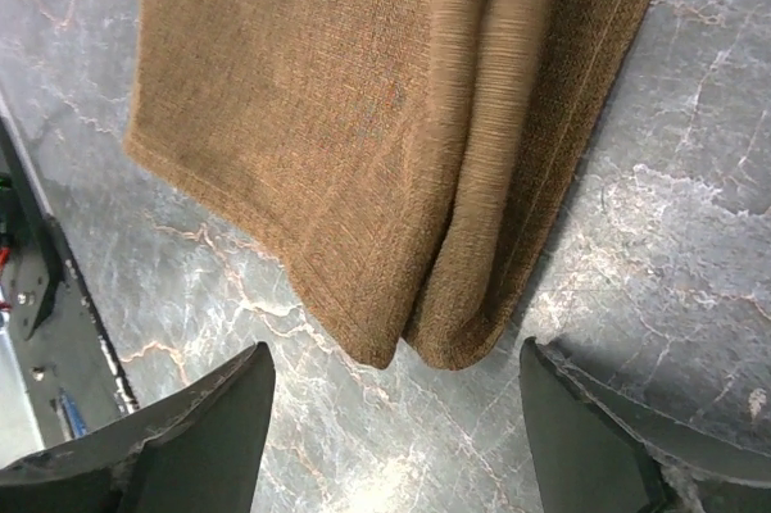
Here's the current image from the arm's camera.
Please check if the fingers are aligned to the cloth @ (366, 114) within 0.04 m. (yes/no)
yes
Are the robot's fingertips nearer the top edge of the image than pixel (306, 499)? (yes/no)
Yes.
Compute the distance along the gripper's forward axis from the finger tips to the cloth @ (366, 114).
Roughly 3.2 in.
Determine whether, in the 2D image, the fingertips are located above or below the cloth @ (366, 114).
Below.
